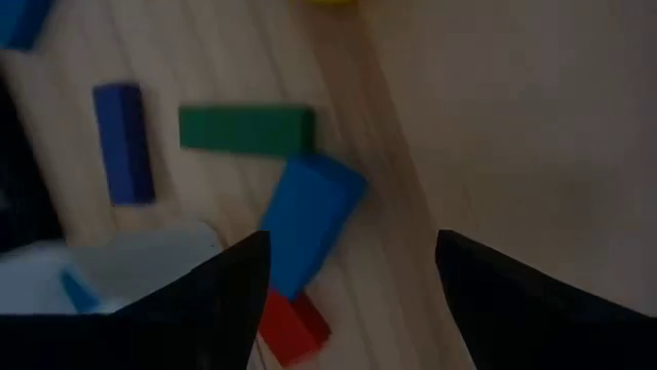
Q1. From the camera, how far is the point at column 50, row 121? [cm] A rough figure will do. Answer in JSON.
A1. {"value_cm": 25}

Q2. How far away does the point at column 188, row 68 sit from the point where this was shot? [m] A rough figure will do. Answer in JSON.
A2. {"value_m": 0.19}

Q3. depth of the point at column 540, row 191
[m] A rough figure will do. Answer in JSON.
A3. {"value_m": 0.13}

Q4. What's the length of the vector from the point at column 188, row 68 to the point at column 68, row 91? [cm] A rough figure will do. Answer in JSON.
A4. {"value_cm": 12}

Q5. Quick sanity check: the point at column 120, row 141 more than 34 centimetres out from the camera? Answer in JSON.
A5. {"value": false}

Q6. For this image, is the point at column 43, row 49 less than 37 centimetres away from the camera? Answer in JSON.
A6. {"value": true}

